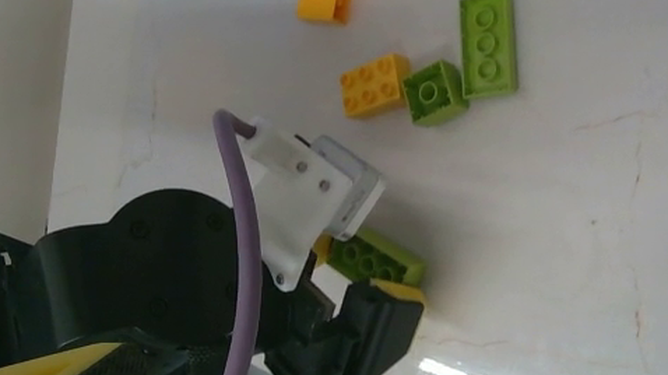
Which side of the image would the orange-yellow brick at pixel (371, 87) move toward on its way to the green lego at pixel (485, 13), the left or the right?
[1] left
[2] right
[2] right
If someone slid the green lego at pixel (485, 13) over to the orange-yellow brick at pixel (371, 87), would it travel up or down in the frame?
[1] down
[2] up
[1] down
